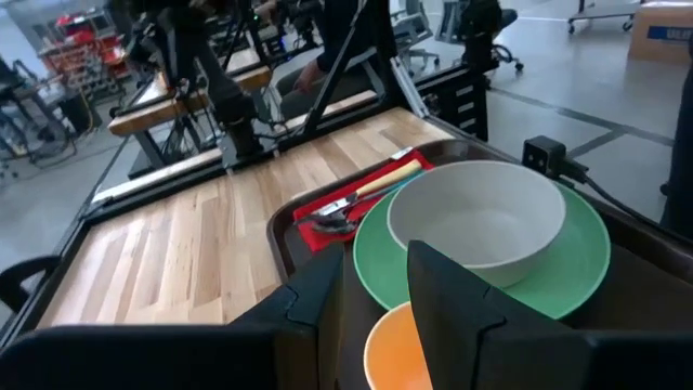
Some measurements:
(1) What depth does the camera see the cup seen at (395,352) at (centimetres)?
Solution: 26.2 cm
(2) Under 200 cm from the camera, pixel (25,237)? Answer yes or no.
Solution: no
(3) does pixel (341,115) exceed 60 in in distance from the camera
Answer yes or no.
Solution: no
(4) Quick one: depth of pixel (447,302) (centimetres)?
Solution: 7.3 cm
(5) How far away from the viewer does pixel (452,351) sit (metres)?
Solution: 0.072 m
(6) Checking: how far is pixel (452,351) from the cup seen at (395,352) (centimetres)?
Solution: 20.9 cm
